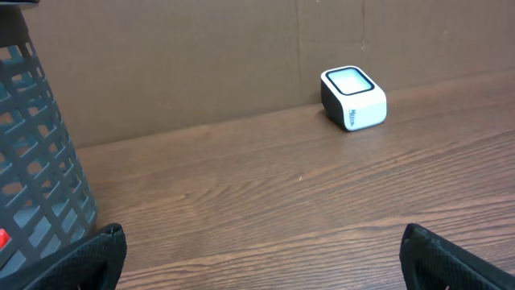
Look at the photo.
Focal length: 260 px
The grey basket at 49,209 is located 24.7 centimetres from the end effector's fingertips.
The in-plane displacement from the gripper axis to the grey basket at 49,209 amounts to 19.6 centimetres to the left and 8.9 centimetres down.
